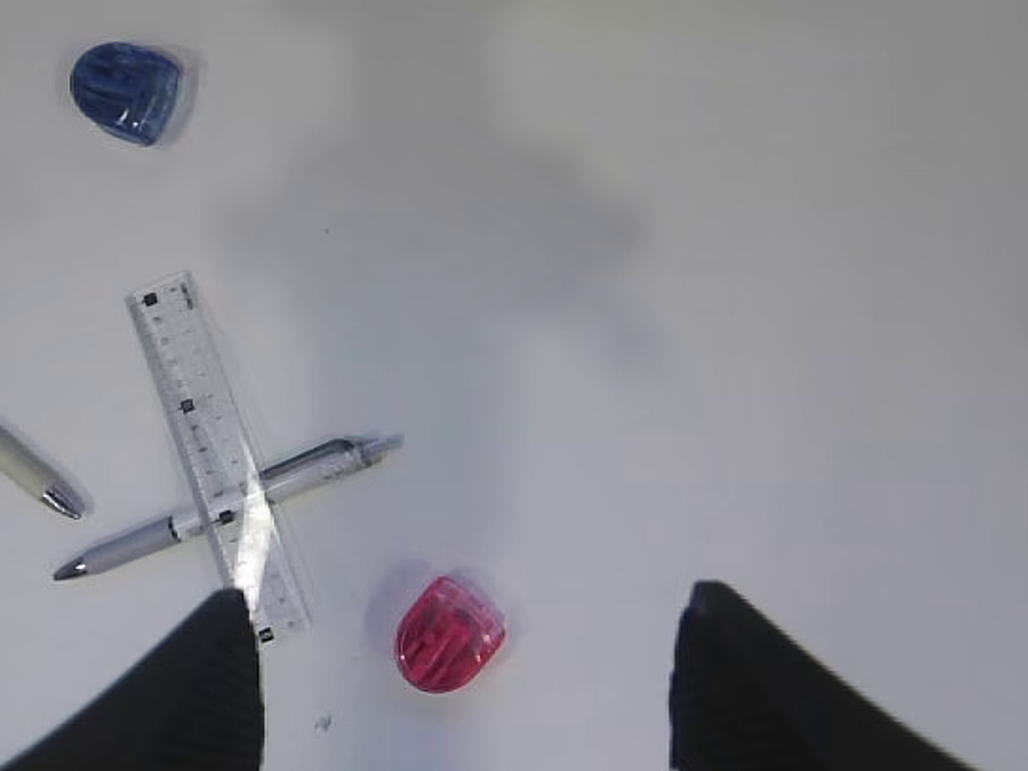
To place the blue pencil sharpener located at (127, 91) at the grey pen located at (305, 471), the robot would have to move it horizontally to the right in the image.
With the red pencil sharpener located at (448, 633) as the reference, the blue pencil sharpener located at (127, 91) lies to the left in the picture.
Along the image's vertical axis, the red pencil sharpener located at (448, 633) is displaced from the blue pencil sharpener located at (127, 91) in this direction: down.
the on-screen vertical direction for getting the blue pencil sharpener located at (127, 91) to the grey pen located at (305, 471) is down
